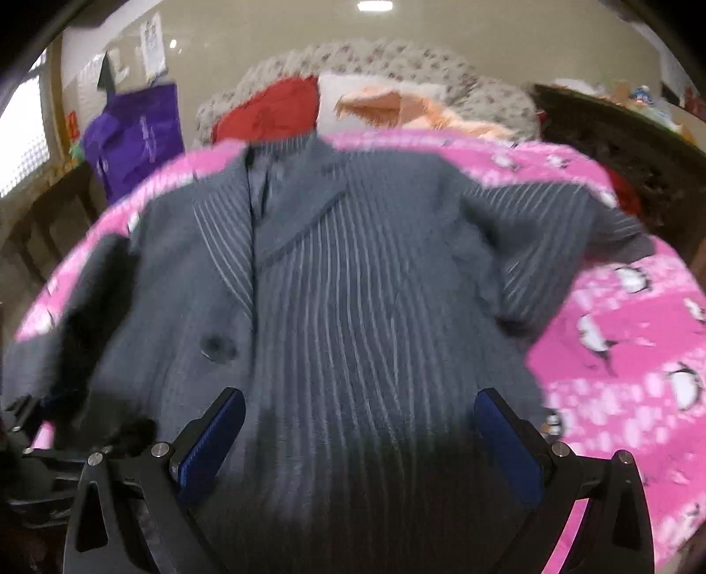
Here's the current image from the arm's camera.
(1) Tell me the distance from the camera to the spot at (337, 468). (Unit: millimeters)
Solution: 117
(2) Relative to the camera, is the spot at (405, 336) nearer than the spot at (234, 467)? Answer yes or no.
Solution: No
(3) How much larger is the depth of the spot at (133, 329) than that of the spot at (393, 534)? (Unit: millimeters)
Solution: 85
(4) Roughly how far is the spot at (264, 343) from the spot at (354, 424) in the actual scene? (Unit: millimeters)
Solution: 79
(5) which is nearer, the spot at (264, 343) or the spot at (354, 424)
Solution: spot at (354, 424)
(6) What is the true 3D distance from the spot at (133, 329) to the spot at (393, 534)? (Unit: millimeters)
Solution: 241
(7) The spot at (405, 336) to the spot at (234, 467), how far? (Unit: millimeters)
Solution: 127
